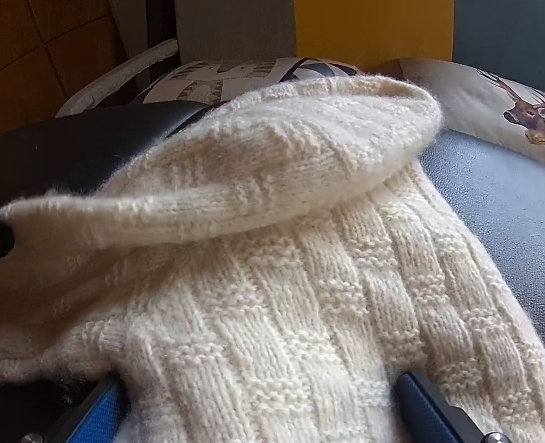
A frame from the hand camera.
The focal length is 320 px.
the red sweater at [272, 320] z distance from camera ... can't see any red sweater
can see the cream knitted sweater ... yes
